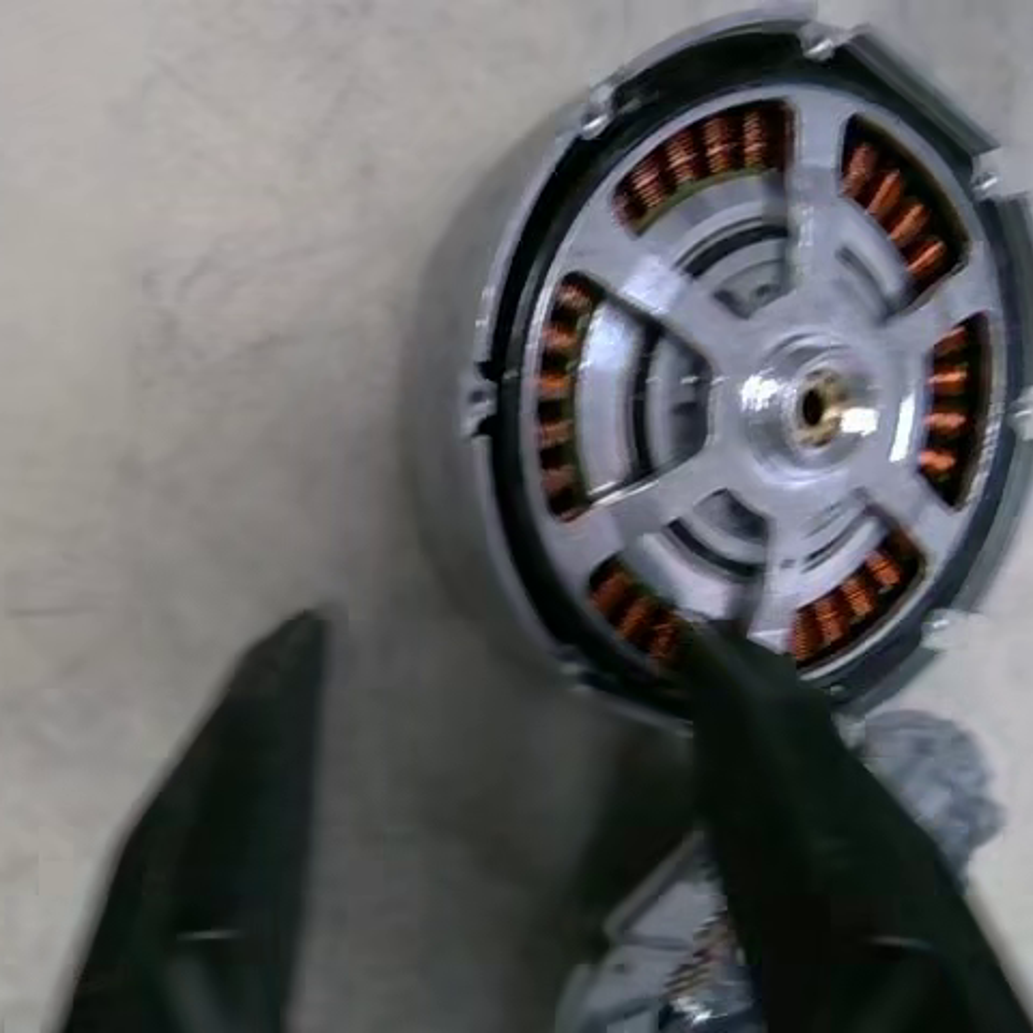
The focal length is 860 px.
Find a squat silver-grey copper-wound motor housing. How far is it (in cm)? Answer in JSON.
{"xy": [730, 349], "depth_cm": 10.4}
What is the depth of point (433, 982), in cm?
11.5
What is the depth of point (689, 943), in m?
0.103
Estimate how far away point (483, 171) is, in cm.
11.1
